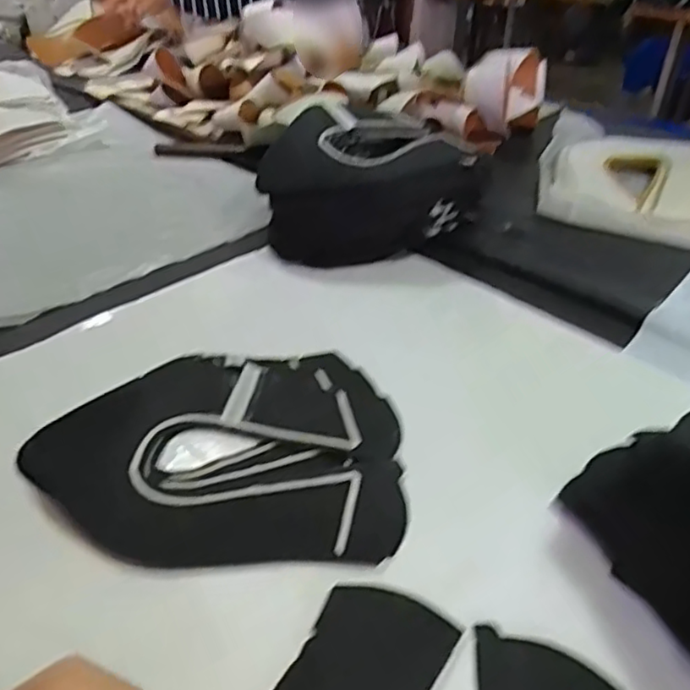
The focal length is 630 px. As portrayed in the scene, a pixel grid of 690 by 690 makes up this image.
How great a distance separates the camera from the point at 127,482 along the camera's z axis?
40.6 centimetres

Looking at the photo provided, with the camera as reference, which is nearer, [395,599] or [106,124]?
[395,599]

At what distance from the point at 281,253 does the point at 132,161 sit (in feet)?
1.168

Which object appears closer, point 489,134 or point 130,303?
point 130,303

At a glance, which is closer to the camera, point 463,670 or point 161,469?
point 463,670

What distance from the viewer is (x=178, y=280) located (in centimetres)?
61.7

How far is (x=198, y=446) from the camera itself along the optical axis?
440 mm

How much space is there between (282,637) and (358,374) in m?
0.220

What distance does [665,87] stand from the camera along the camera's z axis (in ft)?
7.098

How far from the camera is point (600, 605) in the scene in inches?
13.87

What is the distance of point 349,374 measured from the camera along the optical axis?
1.650 feet

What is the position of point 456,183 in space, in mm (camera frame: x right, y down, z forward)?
(119, -172, 671)

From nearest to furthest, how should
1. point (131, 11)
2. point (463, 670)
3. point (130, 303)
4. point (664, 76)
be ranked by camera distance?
point (463, 670), point (130, 303), point (131, 11), point (664, 76)

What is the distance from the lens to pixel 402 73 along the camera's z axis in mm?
979

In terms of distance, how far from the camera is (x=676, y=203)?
0.725 metres

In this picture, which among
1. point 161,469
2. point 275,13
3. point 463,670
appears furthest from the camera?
point 275,13

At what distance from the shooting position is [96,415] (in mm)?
463

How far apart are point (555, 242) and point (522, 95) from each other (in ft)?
0.968

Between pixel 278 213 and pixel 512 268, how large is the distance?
25.4 centimetres

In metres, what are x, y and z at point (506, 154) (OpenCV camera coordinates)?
(0.242, -0.286, 0.942)

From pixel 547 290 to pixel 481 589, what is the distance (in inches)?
14.75

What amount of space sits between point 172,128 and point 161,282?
465 mm

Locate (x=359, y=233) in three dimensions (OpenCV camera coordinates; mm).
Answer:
(15, -114, 646)
